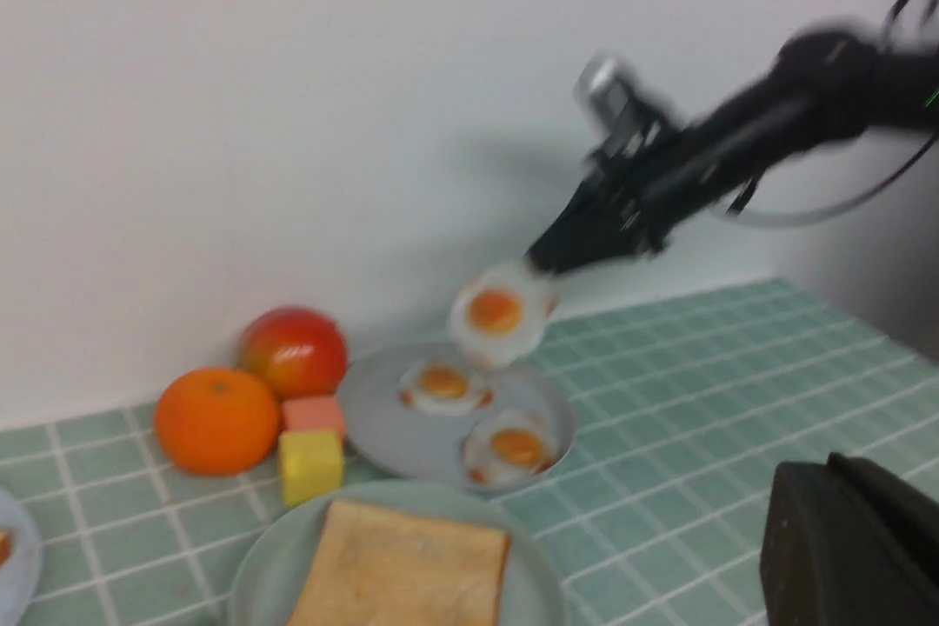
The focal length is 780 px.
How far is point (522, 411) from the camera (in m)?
0.640
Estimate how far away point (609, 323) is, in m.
0.831
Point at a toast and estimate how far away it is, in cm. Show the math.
Position in the image: (404, 568)
Endpoints: (312, 562), (501, 590)
Span in pixels = sqrt((501 - 312)**2 + (590 - 562)**2) = 191 px
True span ~ 10.1 cm
Distance = focal length * true span / span in pixels = 780 * 10.1 / 191 = 41.2 cm
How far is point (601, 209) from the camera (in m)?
0.499
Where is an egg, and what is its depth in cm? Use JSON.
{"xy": [509, 450], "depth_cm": 58.1}
